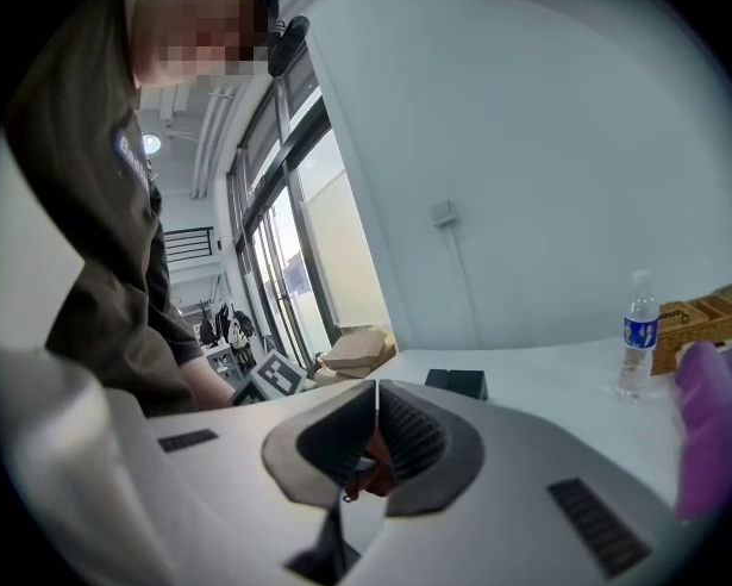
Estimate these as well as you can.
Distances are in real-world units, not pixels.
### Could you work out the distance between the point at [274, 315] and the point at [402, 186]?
261.6 centimetres

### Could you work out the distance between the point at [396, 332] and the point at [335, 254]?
92.5 centimetres

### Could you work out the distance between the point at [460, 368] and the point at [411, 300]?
35.8 centimetres

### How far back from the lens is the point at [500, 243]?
51.0 centimetres

